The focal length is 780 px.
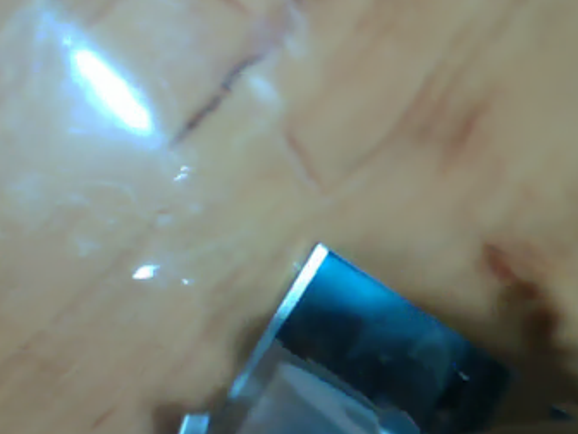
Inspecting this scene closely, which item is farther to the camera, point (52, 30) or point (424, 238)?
point (424, 238)

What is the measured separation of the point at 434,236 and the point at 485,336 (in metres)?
0.052

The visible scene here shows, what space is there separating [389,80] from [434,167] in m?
0.044

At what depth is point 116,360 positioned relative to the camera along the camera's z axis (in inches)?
13.11

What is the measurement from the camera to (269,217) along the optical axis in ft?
1.124

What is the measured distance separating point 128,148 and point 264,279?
3.23 inches

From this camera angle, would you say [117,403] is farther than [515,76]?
No

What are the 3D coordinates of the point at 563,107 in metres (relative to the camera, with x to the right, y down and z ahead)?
(0.123, -0.049, 0.363)

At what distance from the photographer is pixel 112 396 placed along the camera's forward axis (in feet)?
1.092

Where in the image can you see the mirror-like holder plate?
(372, 341)

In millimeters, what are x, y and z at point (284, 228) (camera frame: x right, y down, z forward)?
(-2, 5, 344)

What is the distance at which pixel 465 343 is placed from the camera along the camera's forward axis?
1.166 ft

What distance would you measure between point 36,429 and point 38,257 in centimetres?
7.5

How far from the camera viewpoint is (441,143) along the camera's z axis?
354mm

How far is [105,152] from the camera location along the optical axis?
13.05 inches

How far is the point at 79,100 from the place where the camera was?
12.98 inches

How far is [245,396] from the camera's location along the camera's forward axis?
342 mm
